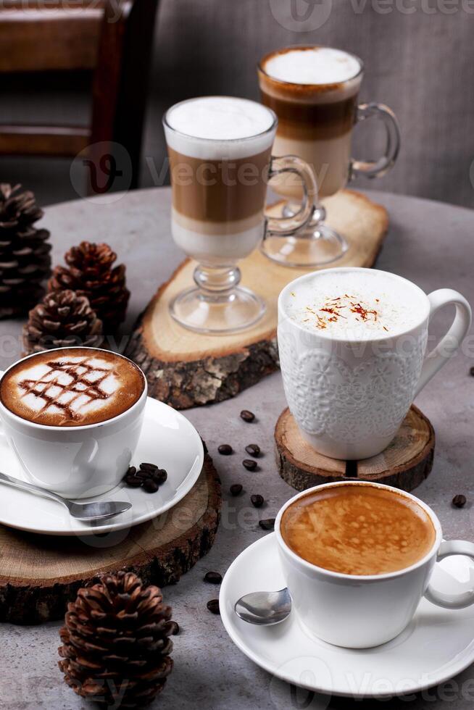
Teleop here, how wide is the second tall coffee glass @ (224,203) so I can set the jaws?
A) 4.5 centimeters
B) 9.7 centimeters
B
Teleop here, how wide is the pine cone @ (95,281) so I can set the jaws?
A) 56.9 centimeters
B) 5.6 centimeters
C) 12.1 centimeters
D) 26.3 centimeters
B
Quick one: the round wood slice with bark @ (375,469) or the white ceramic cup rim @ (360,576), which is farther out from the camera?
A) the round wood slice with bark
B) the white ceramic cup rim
A
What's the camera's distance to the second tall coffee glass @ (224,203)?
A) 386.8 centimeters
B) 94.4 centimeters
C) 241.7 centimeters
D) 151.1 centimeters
B
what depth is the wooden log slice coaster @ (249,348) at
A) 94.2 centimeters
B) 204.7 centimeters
A
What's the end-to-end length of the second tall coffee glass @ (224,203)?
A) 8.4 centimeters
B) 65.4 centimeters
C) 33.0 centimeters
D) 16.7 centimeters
D
